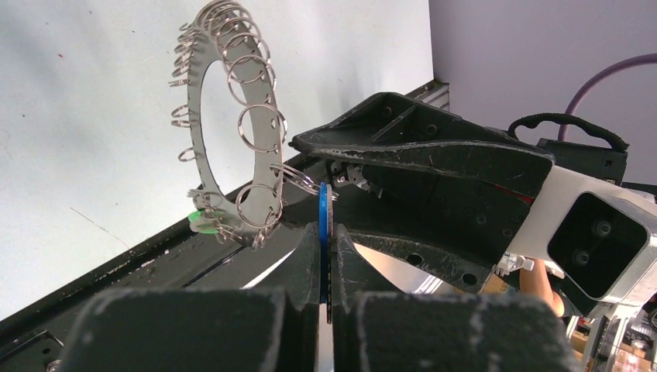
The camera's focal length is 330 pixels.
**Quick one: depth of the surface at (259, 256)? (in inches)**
20.2

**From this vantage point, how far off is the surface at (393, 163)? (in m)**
0.163

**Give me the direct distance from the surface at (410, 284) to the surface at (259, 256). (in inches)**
19.6

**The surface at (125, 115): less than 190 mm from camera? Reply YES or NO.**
NO.

